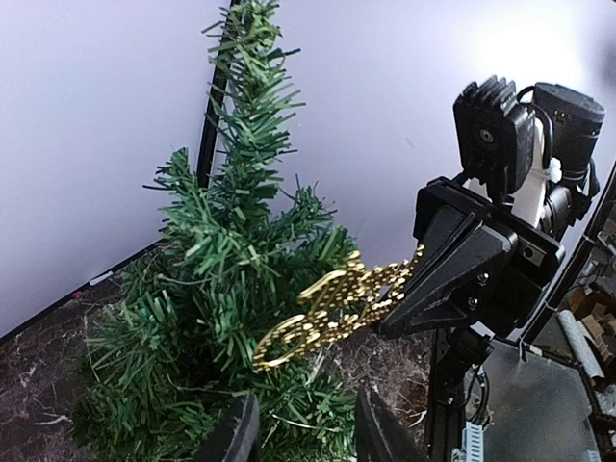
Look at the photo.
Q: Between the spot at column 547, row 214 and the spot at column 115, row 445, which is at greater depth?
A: The spot at column 547, row 214
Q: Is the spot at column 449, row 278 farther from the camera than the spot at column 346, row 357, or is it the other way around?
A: The spot at column 346, row 357
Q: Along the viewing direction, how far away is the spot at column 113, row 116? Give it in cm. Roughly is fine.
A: 54 centimetres
